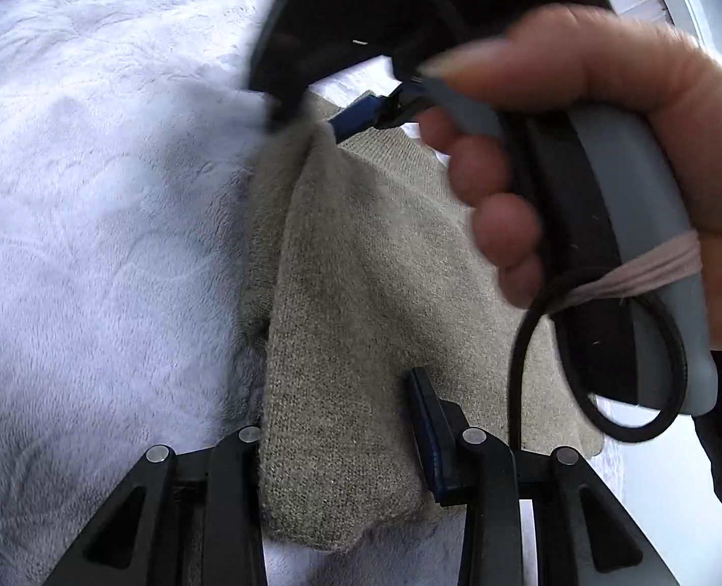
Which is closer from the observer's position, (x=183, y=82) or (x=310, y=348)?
(x=310, y=348)

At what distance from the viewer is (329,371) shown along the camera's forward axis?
9.1cm

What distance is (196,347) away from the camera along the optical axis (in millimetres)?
79

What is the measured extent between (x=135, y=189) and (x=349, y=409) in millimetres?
101

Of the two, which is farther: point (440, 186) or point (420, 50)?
point (440, 186)

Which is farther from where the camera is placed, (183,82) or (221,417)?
(183,82)

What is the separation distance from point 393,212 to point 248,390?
4.83 inches

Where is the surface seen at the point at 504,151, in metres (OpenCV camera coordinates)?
(0.032, -0.032, 0.061)

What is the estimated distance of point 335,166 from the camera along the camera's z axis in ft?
0.479

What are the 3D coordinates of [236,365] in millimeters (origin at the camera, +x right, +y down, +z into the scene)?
(-36, 21, 85)

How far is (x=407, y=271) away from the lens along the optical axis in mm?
150

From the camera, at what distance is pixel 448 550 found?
101mm

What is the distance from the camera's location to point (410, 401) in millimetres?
100

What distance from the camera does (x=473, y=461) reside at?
6.5cm

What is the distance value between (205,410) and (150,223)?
0.200ft

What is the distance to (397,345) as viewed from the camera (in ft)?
0.385

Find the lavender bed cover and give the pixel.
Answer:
[78, 201]
